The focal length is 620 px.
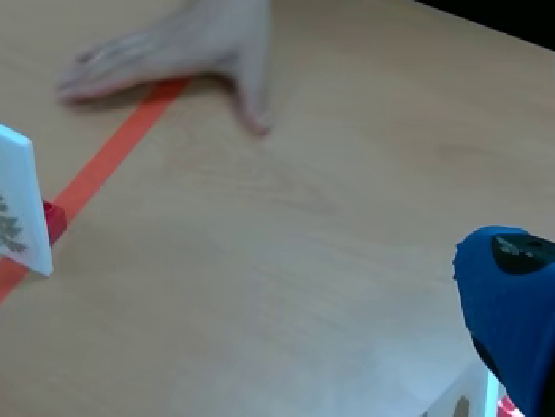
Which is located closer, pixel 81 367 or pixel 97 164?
pixel 81 367

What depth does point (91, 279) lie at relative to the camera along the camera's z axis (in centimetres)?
39.3

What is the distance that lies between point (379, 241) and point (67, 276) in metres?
0.215

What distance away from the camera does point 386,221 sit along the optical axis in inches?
18.00

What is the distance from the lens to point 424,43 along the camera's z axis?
59.4 cm

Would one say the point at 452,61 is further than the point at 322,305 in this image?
Yes

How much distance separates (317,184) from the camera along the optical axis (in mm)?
469

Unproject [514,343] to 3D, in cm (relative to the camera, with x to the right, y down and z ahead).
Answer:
(3.7, 2.1, 9.7)

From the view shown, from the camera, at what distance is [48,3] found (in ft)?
1.818

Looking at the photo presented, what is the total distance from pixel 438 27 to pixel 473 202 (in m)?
0.217

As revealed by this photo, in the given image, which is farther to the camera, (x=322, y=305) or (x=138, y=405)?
(x=322, y=305)

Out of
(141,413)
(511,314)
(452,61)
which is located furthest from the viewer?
(452,61)

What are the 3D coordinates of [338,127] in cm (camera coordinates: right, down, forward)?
(4.9, -6.5, 51.1)

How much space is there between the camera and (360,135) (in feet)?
1.669

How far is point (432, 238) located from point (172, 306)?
0.194m

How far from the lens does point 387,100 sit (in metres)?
0.538

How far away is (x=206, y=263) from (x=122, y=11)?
27.7 centimetres

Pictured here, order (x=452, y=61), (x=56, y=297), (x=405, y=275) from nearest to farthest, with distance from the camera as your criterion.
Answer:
1. (x=56, y=297)
2. (x=405, y=275)
3. (x=452, y=61)

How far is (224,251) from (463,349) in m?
0.170

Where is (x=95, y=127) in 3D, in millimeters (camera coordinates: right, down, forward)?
(-138, -61, 472)

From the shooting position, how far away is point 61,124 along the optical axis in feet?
1.540

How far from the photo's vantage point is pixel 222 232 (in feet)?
1.413

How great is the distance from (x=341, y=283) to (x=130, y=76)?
22.2cm
